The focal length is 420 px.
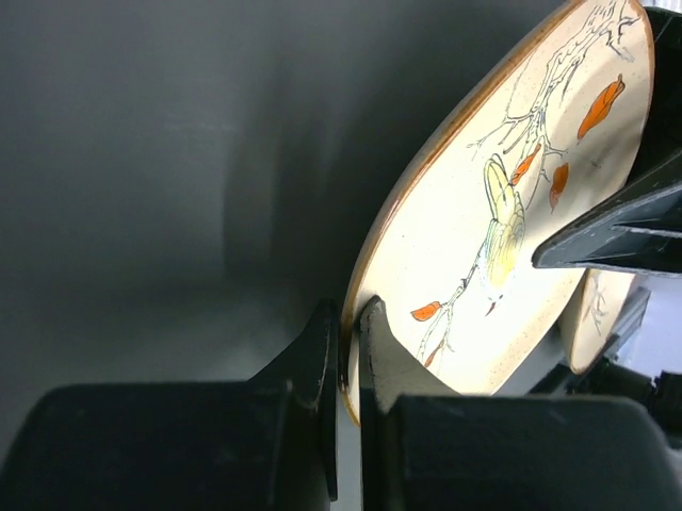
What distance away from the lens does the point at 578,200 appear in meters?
0.243

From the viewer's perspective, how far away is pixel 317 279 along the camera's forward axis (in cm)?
15.7

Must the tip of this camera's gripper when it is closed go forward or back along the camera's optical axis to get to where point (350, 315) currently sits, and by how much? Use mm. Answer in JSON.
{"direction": "back", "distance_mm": 23}

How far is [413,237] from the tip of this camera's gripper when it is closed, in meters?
0.036

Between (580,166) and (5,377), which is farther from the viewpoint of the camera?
(580,166)

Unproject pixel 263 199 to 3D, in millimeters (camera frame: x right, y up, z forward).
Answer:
(-26, 18, 130)

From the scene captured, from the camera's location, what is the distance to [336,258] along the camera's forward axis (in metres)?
0.161

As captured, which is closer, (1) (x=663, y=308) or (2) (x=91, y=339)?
(2) (x=91, y=339)

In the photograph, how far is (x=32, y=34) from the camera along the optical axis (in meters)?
0.082

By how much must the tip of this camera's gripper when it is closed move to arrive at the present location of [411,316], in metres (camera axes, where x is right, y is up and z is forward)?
(0.027, -0.007, 0.028)

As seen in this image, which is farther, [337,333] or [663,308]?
[663,308]

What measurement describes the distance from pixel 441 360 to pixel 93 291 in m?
0.168

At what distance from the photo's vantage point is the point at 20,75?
82 mm

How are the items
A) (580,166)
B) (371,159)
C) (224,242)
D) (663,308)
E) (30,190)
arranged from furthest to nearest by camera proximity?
(663,308) > (580,166) > (371,159) > (224,242) > (30,190)

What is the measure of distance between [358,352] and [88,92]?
3.28 inches

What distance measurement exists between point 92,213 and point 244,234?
0.140 feet

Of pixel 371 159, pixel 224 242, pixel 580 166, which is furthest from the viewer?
pixel 580 166

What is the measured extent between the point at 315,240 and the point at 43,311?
8.3 cm

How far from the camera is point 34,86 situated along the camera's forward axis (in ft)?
0.275

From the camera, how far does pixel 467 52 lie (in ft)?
0.601

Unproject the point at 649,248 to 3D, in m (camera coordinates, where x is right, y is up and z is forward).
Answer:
(0.153, 0.004, 0.208)

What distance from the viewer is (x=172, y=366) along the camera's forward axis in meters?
0.124

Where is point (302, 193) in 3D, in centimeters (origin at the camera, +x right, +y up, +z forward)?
(-1.5, 2.1, 14.1)

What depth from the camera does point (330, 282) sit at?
16.3 centimetres

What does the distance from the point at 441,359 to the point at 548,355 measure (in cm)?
25.2

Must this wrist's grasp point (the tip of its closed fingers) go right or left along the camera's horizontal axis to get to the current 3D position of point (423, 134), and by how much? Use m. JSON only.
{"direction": "right", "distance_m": 0.032}
